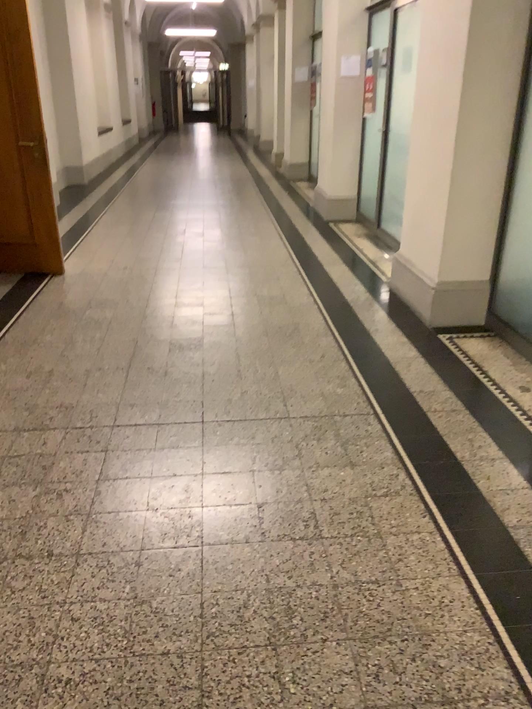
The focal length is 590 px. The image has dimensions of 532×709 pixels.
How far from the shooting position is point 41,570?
1843 mm

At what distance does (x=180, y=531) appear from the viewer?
2.01 metres

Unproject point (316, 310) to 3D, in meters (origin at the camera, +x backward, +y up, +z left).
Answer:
(-4.05, 0.25, -0.35)

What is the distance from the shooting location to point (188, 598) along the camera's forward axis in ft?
5.72

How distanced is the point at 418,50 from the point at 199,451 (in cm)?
308

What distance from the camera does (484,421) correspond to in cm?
268

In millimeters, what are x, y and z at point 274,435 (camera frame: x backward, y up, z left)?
(-2592, -388, -42)

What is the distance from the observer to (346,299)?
426 centimetres

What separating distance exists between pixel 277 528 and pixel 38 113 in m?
3.88

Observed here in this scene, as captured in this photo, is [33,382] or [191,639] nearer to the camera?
[191,639]

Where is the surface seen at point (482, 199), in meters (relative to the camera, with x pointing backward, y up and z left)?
(-3.52, 0.88, -1.30)

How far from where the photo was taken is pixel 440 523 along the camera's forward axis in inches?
80.7

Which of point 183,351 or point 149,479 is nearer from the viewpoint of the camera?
point 149,479

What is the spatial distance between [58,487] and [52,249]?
2.94 meters

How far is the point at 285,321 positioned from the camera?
3.86m

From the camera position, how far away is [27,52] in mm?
4332

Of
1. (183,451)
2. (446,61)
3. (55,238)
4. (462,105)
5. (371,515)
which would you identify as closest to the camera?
(371,515)

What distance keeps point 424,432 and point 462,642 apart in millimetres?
1099

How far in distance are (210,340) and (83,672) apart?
2233mm

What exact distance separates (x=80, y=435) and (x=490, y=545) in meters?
1.71

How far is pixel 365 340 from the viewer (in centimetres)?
360

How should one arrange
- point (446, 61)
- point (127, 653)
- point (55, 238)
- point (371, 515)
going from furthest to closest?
point (55, 238) → point (446, 61) → point (371, 515) → point (127, 653)

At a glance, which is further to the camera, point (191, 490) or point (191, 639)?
point (191, 490)
